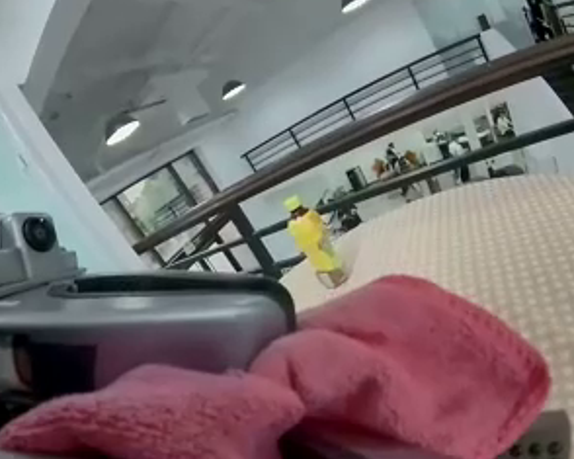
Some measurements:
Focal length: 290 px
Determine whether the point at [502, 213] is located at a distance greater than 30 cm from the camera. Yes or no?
yes

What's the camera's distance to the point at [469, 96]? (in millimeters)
roughly 793 mm

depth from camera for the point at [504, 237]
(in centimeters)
roughly 51.1 cm

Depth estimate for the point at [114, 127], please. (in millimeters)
roughly 3715 mm

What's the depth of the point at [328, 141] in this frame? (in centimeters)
roughly 102.5 cm

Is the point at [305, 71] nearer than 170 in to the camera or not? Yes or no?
no

